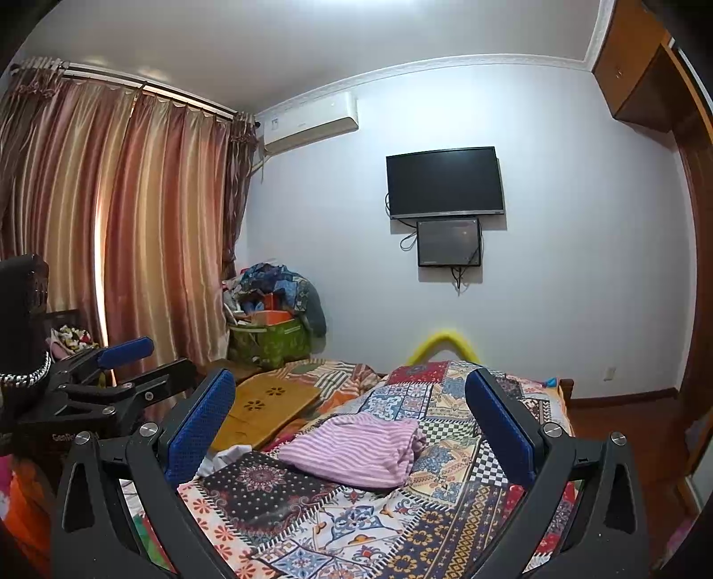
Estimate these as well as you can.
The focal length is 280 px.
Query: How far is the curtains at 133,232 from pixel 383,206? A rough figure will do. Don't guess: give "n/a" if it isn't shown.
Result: 1.7 m
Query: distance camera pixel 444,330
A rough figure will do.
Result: 1.7 m
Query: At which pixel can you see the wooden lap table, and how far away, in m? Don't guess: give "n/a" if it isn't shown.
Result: 263,409, 0.9 m
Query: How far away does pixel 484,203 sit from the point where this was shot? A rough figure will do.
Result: 1.4 m
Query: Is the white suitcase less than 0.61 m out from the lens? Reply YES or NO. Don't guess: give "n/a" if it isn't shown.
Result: n/a
